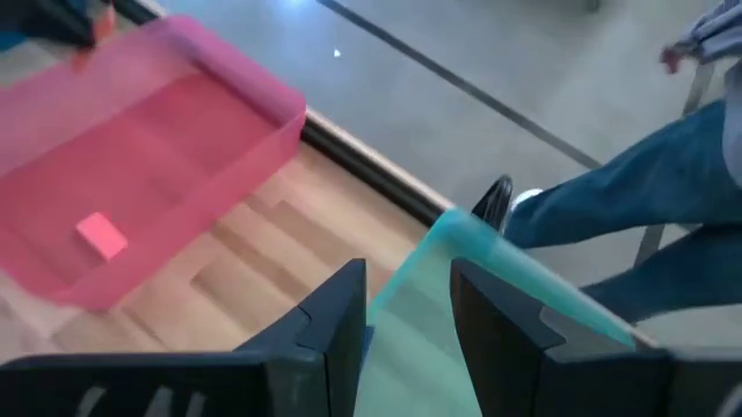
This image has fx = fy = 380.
**Need to know: does aligning with the pink eraser require a leftward move of the jaws? Answer yes or no.**
yes

**how far forward along the gripper's axis is the pink bin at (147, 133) relative to the finger tips
Round it.**
30 centimeters

**Does the pink bin lie on the left-hand or right-hand side of the gripper?**
left

**How far forward of the tool tip is the pink eraser, along the tool axis? Round it.**
20 centimeters

